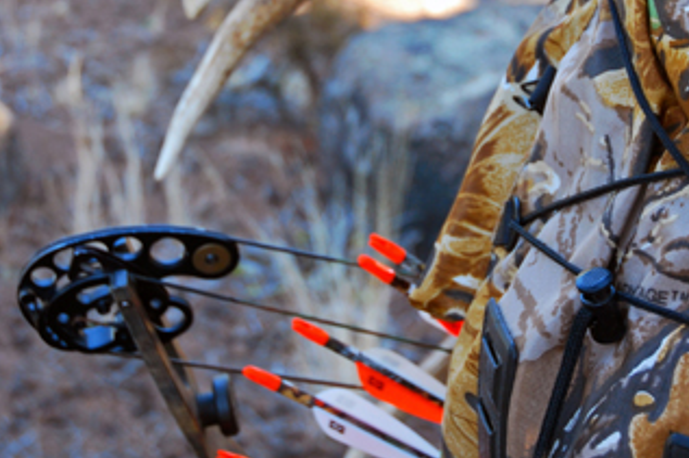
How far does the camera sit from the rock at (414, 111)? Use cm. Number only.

153.5

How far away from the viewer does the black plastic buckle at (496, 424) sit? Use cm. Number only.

65.3

